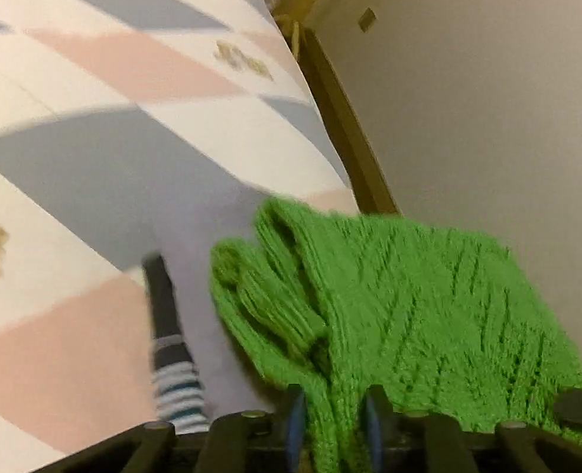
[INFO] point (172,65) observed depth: 365 mm
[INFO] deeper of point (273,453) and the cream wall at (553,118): the cream wall at (553,118)
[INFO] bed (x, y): (68,88)
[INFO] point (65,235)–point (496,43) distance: 1312 mm
